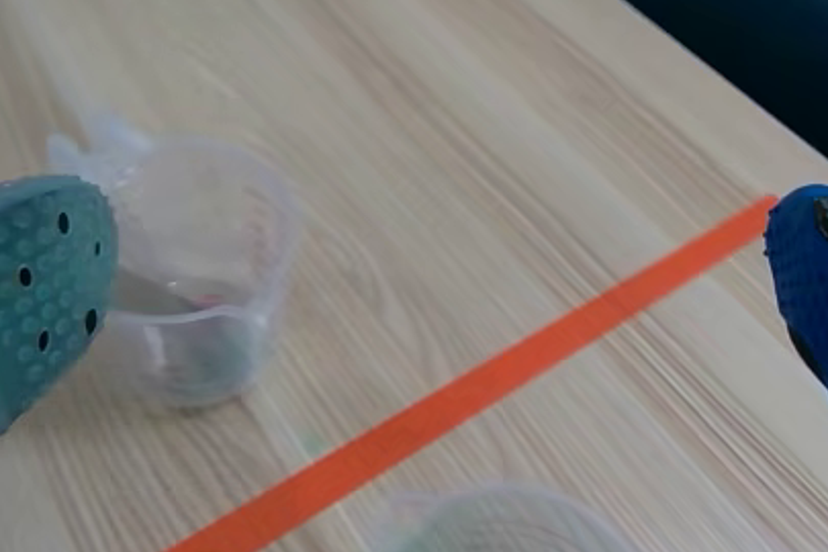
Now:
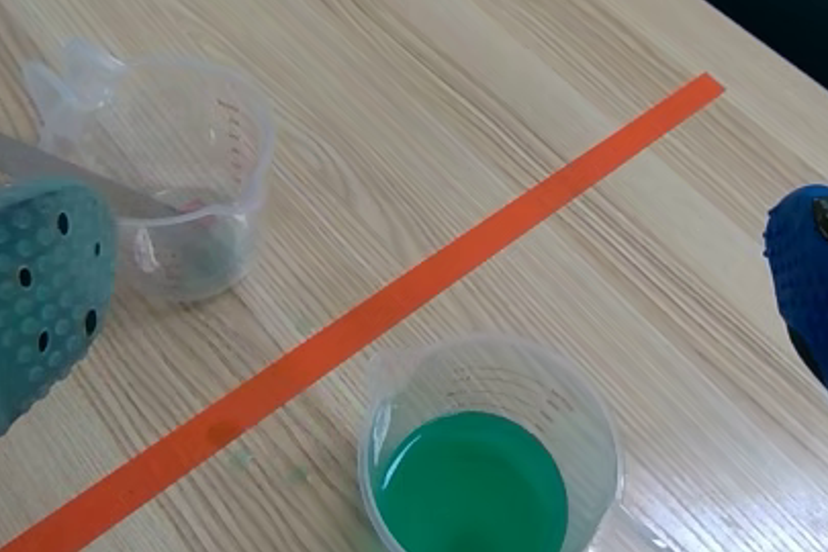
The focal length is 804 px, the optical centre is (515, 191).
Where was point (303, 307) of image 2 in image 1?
[315, 423]
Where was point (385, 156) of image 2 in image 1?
[421, 260]
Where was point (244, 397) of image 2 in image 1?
[236, 524]
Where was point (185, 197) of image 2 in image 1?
[201, 289]
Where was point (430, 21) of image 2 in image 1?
[481, 120]
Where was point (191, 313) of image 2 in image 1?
[191, 421]
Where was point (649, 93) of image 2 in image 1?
[710, 211]
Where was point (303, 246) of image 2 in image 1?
[323, 353]
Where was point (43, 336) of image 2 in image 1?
on the gripper
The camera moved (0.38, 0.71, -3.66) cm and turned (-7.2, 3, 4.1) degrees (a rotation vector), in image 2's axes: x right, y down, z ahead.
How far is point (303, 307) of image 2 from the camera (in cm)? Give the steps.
Same point in image 1: (315, 423)
Lens distortion: small
With the camera's turn undone = (315, 423) rotated by (7.2, -3, -4.1) degrees = (290, 334)
Disparity in y = 334 − 307 = 27 px
Pixels from centre = 334 − 191 = 143 px
Depth = (focal length × move down − pixels from centre × move ahead) ÷ disparity = (804 × 0.71 − 143 × (-3.66)) ÷ 27 = (570.84 − (-523.38)) ÷ 27 = 1094.22 ÷ 27 = 40.5 cm
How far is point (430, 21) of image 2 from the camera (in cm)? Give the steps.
Same point in image 1: (481, 120)
Lens distortion: small
With the camera's turn undone = (481, 120) rotated by (7.2, -3, -4.1) degrees = (429, 20)
Disparity in x = 429 − 430 = -1 px, too small to triangulate
Depth ≈ 53.0 cm
